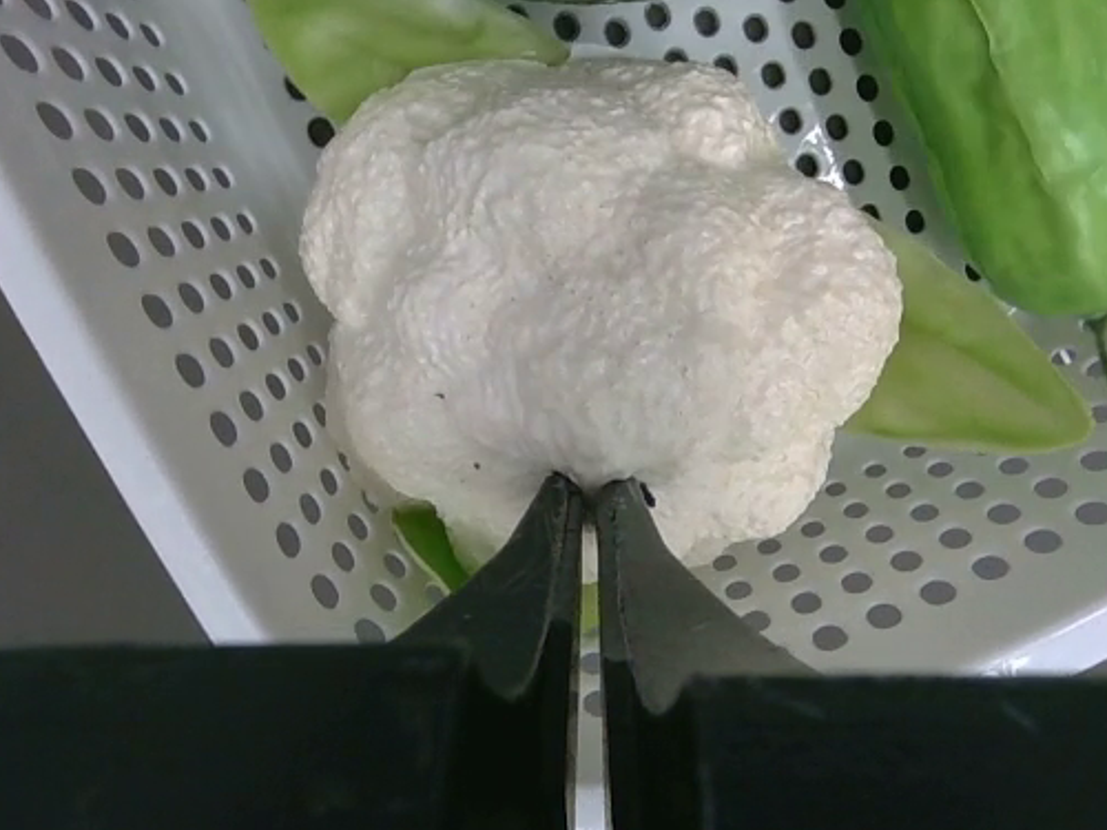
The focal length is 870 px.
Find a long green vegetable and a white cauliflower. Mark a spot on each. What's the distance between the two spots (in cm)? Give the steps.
Long green vegetable: at (1017, 76), depth ~ 17.0 cm
White cauliflower: at (596, 319), depth ~ 13.4 cm
Gap across the image ~ 9.8 cm
Depth gap = 17.0 - 13.4 = 3.6 cm
Total distance = sqrt(gap across the image**2 + depth gap**2) = sqrt(9.8**2 + 3.6**2) = 10.4 cm
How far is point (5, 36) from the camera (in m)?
0.146
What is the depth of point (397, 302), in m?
0.147
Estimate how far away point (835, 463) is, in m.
0.223
